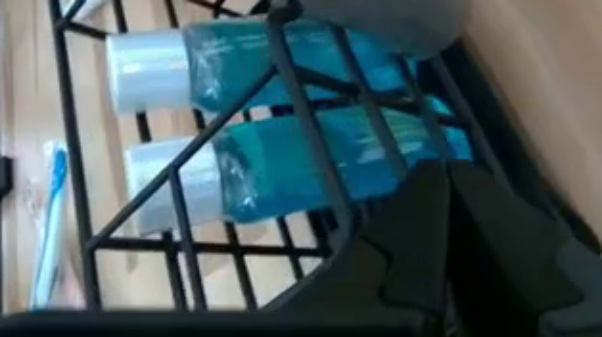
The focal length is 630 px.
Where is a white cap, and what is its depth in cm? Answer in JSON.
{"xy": [148, 58], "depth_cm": 16.3}
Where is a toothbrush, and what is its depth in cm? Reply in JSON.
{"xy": [50, 240], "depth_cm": 32.2}
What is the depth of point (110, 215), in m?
0.328
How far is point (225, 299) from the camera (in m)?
0.258
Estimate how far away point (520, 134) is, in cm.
19.4
